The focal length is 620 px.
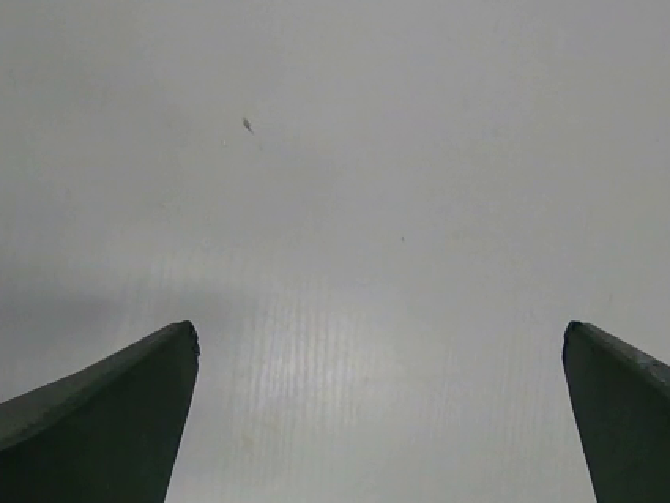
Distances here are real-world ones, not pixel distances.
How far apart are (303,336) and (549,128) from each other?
0.598ft

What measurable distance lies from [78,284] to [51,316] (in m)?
0.01

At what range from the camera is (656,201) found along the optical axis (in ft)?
1.21

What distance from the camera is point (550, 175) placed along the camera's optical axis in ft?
1.10

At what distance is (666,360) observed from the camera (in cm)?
36.0

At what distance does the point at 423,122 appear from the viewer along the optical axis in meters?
0.30

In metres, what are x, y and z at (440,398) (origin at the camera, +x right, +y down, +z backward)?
(0.051, 0.071, -0.295)

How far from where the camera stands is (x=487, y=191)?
0.32 m

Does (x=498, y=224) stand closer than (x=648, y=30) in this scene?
Yes

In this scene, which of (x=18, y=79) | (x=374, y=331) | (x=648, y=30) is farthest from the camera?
(x=648, y=30)

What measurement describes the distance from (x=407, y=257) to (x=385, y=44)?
0.340 feet

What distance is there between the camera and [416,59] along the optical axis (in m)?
0.31

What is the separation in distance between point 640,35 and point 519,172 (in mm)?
140

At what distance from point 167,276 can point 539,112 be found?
21.6 cm

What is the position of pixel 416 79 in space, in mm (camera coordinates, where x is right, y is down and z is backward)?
(41, -85, -305)

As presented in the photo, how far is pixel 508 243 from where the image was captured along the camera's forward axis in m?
0.32

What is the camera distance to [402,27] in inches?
11.99

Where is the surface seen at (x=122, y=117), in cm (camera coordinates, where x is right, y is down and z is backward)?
(-8.3, -5.2, -25.0)

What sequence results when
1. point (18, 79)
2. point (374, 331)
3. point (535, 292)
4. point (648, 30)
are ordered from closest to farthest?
point (18, 79) < point (374, 331) < point (535, 292) < point (648, 30)

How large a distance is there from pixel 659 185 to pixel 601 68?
8.1 centimetres

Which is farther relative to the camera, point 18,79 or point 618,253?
point 618,253

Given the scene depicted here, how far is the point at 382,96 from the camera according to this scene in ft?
0.97

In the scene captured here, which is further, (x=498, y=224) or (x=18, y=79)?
(x=498, y=224)
